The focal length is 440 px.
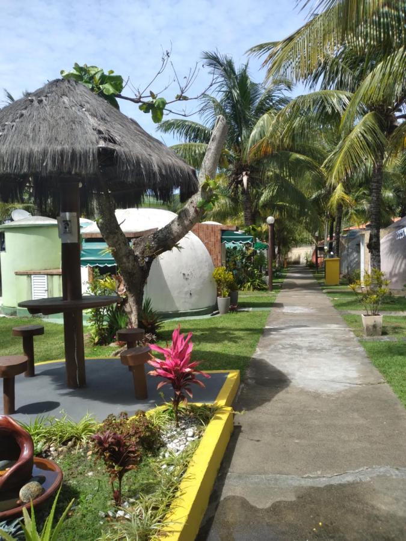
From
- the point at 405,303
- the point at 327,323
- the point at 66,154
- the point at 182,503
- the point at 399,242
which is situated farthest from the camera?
the point at 399,242

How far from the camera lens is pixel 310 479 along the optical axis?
3.60m

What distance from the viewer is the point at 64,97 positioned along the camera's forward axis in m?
5.32

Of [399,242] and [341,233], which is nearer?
[399,242]

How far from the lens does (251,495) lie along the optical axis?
3.38 meters

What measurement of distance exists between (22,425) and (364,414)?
3.59 meters

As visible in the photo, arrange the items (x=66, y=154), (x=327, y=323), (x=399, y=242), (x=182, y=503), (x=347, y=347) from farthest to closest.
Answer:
1. (x=399, y=242)
2. (x=327, y=323)
3. (x=347, y=347)
4. (x=66, y=154)
5. (x=182, y=503)

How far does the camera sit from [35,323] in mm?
12430

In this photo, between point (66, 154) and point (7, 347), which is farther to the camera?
point (7, 347)

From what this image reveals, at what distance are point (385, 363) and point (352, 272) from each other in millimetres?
19022

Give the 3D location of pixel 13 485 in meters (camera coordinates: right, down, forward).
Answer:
(-1.25, 1.42, 2.93)

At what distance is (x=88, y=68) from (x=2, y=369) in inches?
174

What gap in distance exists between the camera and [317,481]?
3566 millimetres

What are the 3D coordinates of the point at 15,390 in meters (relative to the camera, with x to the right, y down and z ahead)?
(-2.34, 1.50, 5.55)

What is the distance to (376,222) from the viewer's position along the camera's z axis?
14.7m

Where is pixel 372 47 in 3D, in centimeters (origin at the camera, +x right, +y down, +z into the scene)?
(352, -463, 922)

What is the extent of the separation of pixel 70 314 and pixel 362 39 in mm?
7657

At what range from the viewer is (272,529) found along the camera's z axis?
2.96 metres

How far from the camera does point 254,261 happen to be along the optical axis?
21.9 m

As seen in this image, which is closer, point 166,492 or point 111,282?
point 166,492

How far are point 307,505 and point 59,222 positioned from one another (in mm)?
4259

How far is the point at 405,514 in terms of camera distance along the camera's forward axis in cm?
307

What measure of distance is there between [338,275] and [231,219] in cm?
1335
